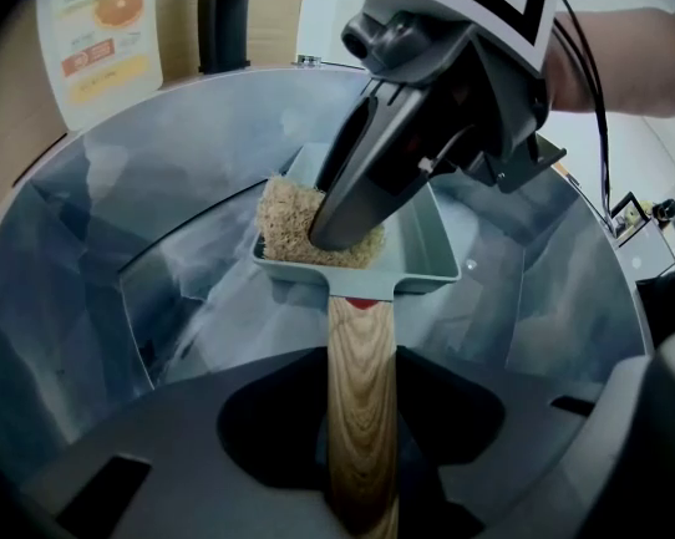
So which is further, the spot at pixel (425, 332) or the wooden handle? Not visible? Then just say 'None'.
the spot at pixel (425, 332)
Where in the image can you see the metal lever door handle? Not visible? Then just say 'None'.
None
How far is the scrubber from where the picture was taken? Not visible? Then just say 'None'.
around 11.5 centimetres
